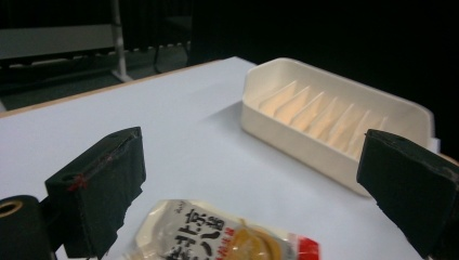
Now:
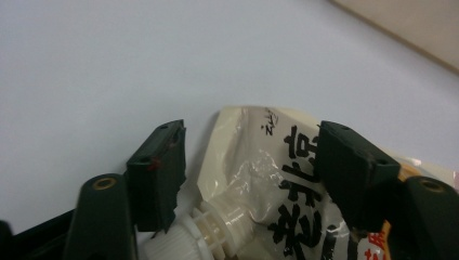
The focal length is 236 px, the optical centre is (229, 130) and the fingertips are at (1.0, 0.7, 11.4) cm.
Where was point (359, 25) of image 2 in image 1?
[261, 145]
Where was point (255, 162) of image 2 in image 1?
[167, 228]
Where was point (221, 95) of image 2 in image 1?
[159, 194]
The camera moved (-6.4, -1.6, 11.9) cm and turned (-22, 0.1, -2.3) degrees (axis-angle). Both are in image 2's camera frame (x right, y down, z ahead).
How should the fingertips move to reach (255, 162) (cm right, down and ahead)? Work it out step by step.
In image 1: (167, 228)
Lens distortion: small
With the camera's turn undone = (167, 228) rotated by (22, -0.1, 2.3) degrees = (169, 130)
Disparity in x = 169 − 255 = -86 px
Pixels from centre = 169 − 229 = -60 px
Depth = (focal length × move right − pixels from centre × move ahead) / disparity = (236 × (-6.4) − (-60) × 11.9) / (-86) = (-1510.4 − (-714)) / (-86) = -796.4 / (-86) = 9.3 cm
Right of the camera = (x − centre x) × depth / focal length = (255 − 229) × 9.3 / 236 = 1.0 cm
Down from the camera = (y − centre y) × depth / focal length = (162 − 130) × 9.3 / 236 = 1.3 cm
Offset = (right, down, depth) − fingertips = (1.0, 1.3, 9.3) − (1.0, 0.7, 11.4) = (0.0, 0.6, -2.1) cm
Between the fingers? yes
